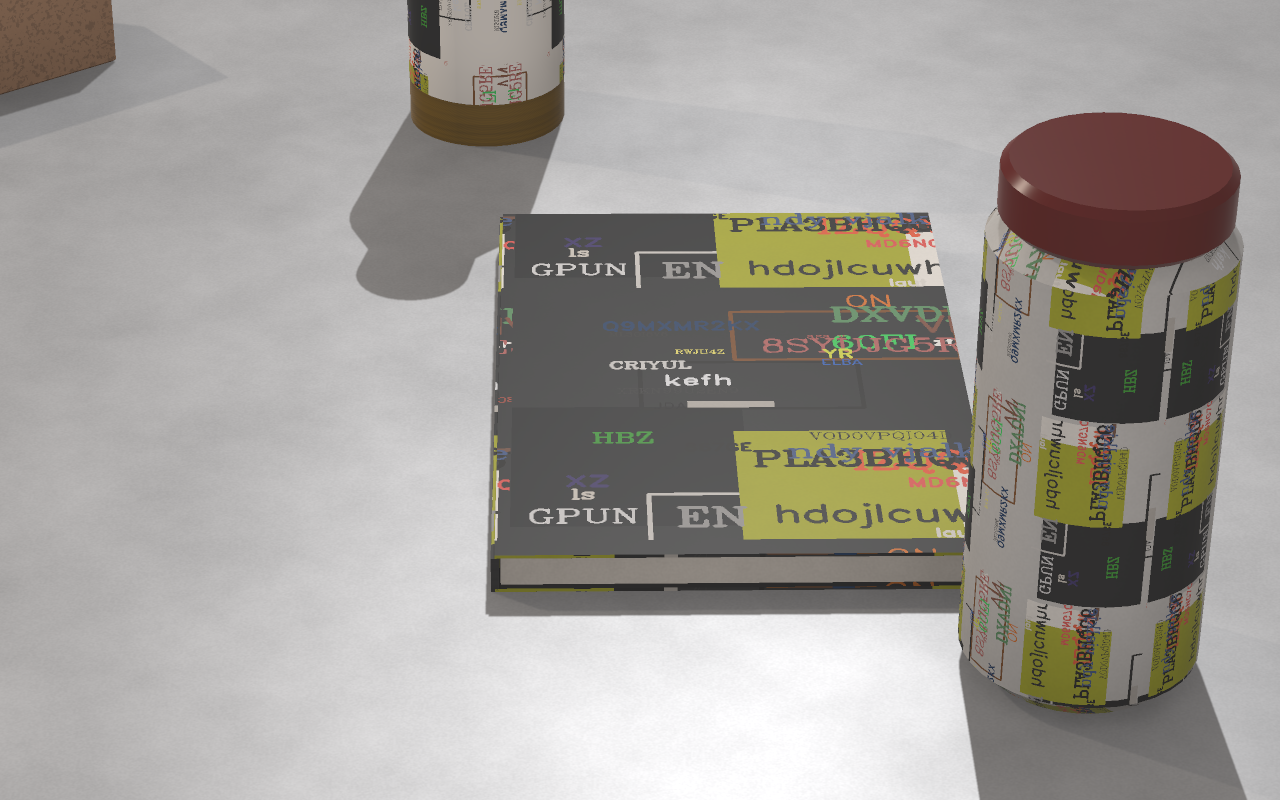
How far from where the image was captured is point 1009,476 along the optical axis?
0.789 m

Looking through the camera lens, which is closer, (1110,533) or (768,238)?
(1110,533)

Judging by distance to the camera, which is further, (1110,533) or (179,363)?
(179,363)

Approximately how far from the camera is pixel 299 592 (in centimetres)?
86.2

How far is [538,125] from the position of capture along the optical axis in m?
1.095

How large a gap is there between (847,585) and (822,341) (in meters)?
0.112

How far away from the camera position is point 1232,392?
955 millimetres

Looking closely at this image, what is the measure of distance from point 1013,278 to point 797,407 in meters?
0.167

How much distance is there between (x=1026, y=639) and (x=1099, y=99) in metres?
0.363

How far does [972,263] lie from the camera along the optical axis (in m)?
1.022

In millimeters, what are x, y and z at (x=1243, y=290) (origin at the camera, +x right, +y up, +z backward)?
(183, 33, -1009)

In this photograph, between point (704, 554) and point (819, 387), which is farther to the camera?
point (819, 387)

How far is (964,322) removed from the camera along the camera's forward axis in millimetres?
990

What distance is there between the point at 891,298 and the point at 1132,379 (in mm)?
220

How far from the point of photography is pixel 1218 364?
2.543 feet

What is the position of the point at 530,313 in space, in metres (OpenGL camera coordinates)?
(-0.032, 0.025, -0.969)

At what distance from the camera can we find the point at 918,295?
3.217 ft
